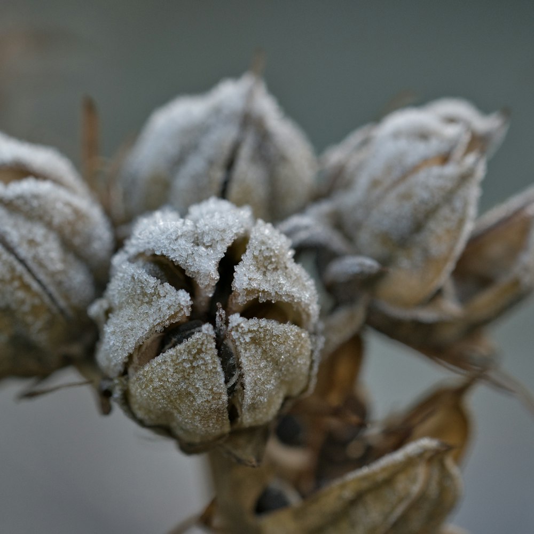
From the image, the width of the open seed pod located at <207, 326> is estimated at 2 cm.
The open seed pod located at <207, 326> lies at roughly 9 cm from the camera.
